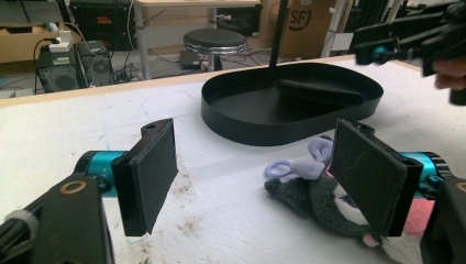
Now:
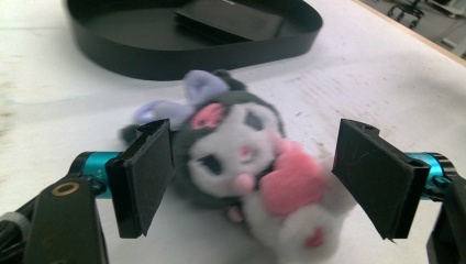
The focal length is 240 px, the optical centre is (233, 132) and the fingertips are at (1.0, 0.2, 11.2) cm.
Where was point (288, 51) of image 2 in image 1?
[360, 114]
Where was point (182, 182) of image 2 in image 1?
[331, 214]
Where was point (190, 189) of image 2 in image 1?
[338, 220]
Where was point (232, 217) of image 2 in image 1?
[367, 242]
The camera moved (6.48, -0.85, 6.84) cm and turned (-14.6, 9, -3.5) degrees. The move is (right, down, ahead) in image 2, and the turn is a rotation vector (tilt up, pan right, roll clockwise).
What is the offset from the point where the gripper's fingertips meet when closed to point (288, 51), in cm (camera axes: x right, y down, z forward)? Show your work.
In image 1: (360, 114)
Lens distortion: small
Without the rotation = (360, 114) rotated by (14.6, -9, 3.5) degrees = (322, 60)
Parallax in x = 322 - 288 = 34 px
Pixels from centre = 322 - 233 = 89 px
Depth = (focal length * move right - pixels from centre * move ahead) / parallax = (240 * 6.48 - 89 * 6.84) / 34 = (1555.2 - 608.76) / 34 = 946.44 / 34 = 27.8 cm
Right of the camera = (x - centre x) * depth / focal length = (288 - 233) * 27.8 / 240 = 6.4 cm
Down from the camera = (y - centre y) * depth / focal length = (51 - 132) * 27.8 / 240 = -9.4 cm
Offset = (right, down, depth) - fingertips = (6.4, -9.4, 27.8) - (1.0, 0.2, 11.2) = (5.4, -9.6, 16.6) cm
Between the fingers? no
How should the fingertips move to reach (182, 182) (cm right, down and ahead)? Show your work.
In image 1: (331, 214)
Lens distortion: small
Without the rotation = (331, 214) rotated by (14.6, -9, 3.5) degrees = (283, 152)
Parallax in x = 283 - 182 = 101 px
Pixels from centre = 283 - 233 = 50 px
Depth = (focal length * move right - pixels from centre * move ahead) / parallax = (240 * 6.48 - 50 * 6.84) / 101 = (1555.2 - 342) / 101 = 1213.2 / 101 = 12.0 cm
Right of the camera = (x - centre x) * depth / focal length = (182 - 233) * 12.0 / 240 = -2.5 cm
Down from the camera = (y - centre y) * depth / focal length = (182 - 132) * 12.0 / 240 = 2.5 cm
Offset = (right, down, depth) - fingertips = (-2.5, 2.5, 12.0) - (1.0, 0.2, 11.2) = (-3.5, 2.3, 0.8) cm
Between the fingers? no
